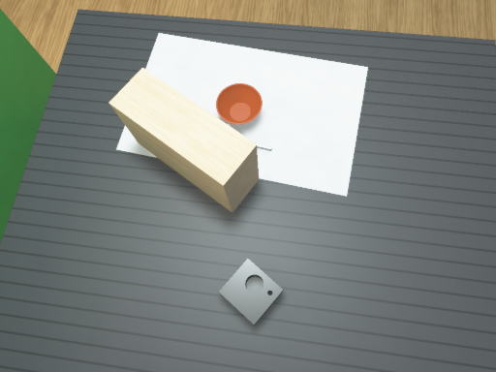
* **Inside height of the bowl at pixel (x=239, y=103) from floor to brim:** 2.9 cm
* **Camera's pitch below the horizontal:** 71 deg
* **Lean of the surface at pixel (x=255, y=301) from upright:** 90 deg
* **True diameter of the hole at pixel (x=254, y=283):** 2.7 cm
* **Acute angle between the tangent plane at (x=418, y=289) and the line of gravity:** 90 deg
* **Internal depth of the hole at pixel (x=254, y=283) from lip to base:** 2.8 cm
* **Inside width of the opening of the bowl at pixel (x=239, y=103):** 7.6 cm
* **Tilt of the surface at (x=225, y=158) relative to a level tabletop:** 0 deg
